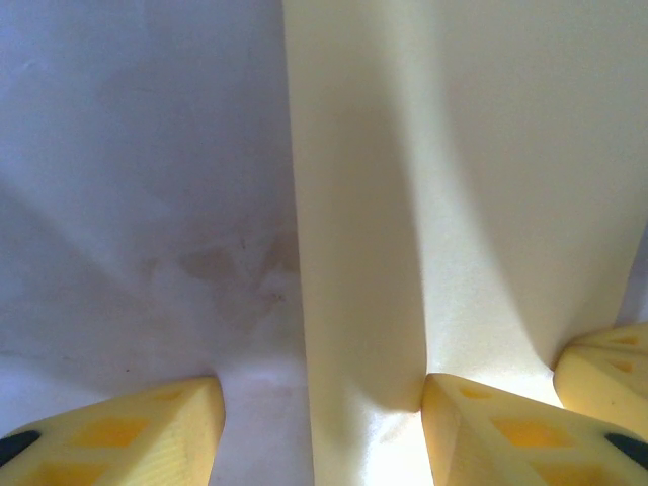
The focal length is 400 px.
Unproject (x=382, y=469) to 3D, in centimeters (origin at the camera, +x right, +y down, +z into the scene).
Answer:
(1.8, 6.3, 11.1)

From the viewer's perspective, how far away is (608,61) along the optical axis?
8.0 cm

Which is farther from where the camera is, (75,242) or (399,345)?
(399,345)

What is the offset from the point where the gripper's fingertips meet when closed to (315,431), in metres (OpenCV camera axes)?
(-0.001, 0.013, 0.008)

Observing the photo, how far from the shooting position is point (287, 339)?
8.9 centimetres

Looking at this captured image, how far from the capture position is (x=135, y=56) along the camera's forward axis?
62 millimetres

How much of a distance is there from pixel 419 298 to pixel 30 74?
0.083 m

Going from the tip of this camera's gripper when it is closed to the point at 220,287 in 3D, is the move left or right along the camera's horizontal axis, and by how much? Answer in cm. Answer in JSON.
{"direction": "left", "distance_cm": 2.0}

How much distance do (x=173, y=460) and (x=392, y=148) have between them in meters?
0.068

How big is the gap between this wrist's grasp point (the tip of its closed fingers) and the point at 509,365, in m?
0.053

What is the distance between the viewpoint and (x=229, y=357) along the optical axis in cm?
8.7

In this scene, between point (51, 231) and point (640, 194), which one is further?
point (640, 194)

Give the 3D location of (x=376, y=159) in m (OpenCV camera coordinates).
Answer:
(0.011, -0.017, 0.077)

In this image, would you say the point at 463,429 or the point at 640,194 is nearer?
the point at 463,429

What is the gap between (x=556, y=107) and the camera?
0.268ft

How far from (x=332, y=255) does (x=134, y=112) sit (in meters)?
0.045

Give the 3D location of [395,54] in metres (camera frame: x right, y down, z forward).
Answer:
(0.014, -0.034, 0.070)

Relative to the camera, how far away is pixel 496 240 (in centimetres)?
9.1

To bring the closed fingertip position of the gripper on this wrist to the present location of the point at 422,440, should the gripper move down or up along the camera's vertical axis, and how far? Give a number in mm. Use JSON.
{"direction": "down", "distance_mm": 20}

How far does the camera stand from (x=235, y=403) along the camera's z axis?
93 millimetres

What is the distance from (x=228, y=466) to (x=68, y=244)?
0.219 feet

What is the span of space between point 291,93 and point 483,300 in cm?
6.6

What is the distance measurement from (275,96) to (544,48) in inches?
2.09

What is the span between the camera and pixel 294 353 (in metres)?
0.091

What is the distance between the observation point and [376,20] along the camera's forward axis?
68mm
